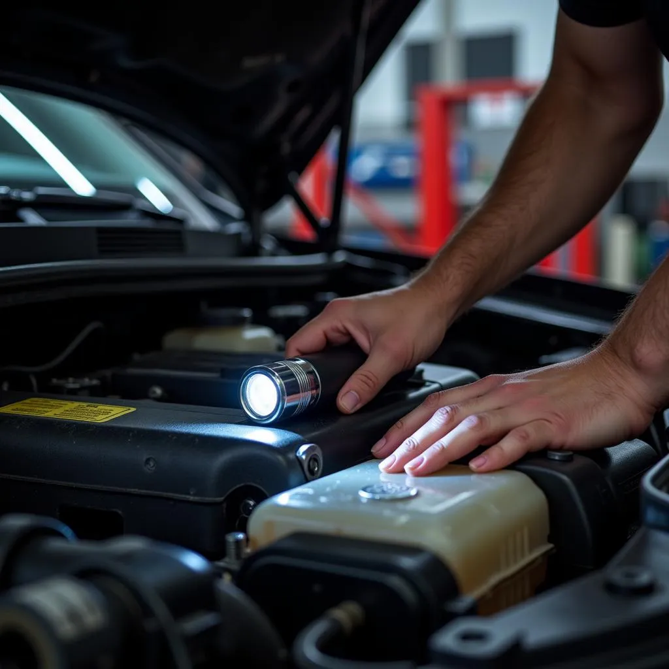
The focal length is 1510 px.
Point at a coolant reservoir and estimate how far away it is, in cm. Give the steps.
Position in the image: (430, 522)
Edge pixels: (259, 505), (551, 546)
Size in pixels = sqrt((551 - 259)^2 + (546 - 505)^2) = 295 px
Actual size ≈ 17.7 cm
Depth = focal length * actual size / size in pixels = 1510 * 17.7 / 295 = 90.6 cm
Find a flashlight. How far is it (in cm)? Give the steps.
Position in the image: (296, 383)
Edge pixels: (241, 403), (365, 357)
Size in pixels = sqrt((365 - 241)^2 + (403 - 357)^2) = 132 px
Actual size ≈ 9.2 cm
Depth = focal length * actual size / size in pixels = 1510 * 9.2 / 132 = 105.2 cm
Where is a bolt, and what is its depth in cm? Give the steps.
Position in the image: (630, 581)
Edge pixels: (605, 581), (654, 581)
Size in pixels = 654 - 605 = 49 px
Actual size ≈ 2.6 cm
Depth = focal length * actual size / size in pixels = 1510 * 2.6 / 49 = 80.1 cm
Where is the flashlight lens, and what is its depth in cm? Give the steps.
Position in the image: (261, 394)
Edge pixels: (256, 374), (267, 415)
Size in pixels = sqrt((267 - 256)^2 + (415 - 374)^2) = 42 px
Actual size ≈ 2.9 cm
Depth = focal length * actual size / size in pixels = 1510 * 2.9 / 42 = 104.3 cm
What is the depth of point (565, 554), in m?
0.967
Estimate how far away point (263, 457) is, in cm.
96.5
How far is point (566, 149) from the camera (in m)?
1.358
